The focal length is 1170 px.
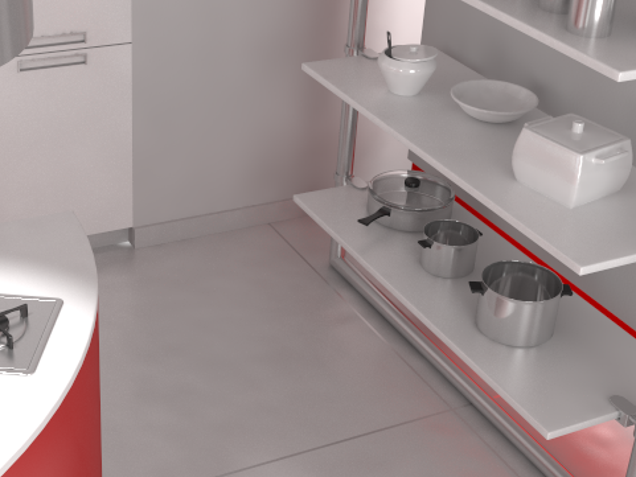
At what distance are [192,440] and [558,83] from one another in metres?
1.61

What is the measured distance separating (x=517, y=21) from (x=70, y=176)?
206 centimetres

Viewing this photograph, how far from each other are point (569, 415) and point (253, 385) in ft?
3.74

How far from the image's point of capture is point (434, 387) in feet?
13.1

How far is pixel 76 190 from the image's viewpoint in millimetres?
4425

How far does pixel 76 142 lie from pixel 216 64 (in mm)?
612

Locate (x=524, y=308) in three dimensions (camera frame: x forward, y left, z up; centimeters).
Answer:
(342, -59, -20)

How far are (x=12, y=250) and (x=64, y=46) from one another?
57.4 inches

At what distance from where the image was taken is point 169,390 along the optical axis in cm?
387

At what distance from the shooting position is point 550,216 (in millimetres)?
3129

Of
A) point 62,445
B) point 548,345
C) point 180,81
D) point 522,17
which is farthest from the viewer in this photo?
point 180,81

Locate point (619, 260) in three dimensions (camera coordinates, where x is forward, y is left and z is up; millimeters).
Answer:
(2957, -749, -55)

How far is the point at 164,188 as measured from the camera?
4.61 meters

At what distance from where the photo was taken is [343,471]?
3583mm

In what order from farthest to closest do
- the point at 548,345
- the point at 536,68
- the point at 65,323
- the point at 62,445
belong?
the point at 536,68 → the point at 548,345 → the point at 65,323 → the point at 62,445

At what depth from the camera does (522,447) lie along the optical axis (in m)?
3.68

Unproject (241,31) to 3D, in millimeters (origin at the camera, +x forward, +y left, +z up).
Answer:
(4447, 293, 793)

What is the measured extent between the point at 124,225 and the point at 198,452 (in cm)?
128

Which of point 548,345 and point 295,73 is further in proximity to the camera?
point 295,73

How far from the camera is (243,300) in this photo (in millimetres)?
4380

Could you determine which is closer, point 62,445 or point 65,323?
point 62,445

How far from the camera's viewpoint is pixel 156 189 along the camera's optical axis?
4.60 metres

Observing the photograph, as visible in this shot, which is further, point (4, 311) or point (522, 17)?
point (522, 17)
